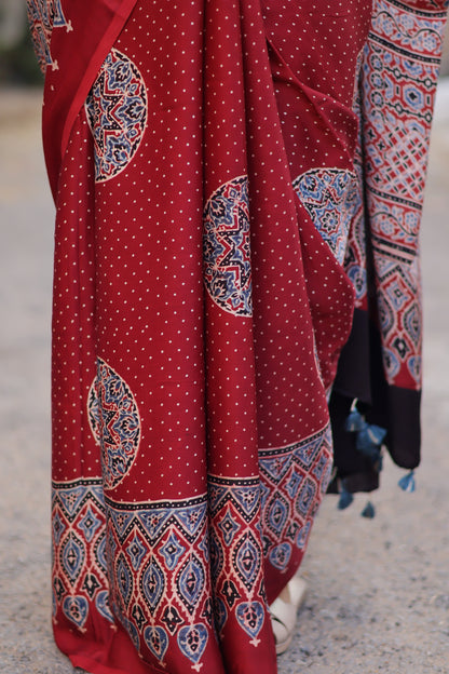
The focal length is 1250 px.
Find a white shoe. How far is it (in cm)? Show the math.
Location: (287, 612)
Edges: (276, 654), (296, 576)
Size in pixels = √((296 - 276)² + (654 - 576)²) = 81 px
True size ≈ 11.5 cm
Depth = focal length · true size / size in pixels = 1250 · 11.5 / 81 = 177.5 cm
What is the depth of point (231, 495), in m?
1.599
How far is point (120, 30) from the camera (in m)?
1.536
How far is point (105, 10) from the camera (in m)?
1.530
